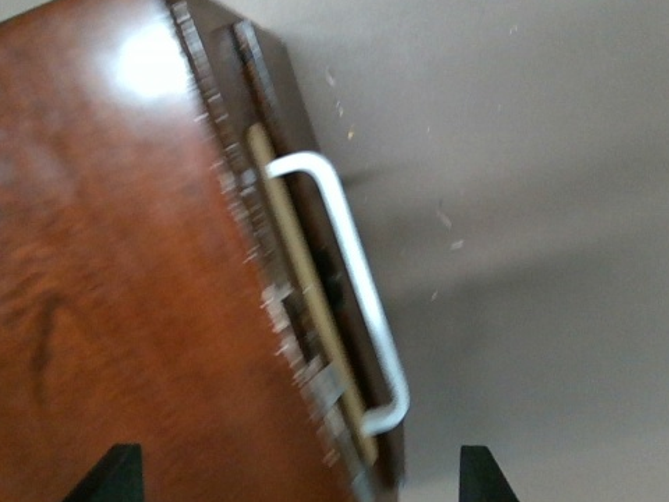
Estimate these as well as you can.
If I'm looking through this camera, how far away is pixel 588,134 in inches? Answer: 16.1
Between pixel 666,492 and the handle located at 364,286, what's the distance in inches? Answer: 15.8
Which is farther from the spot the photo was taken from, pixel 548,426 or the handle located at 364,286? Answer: pixel 548,426
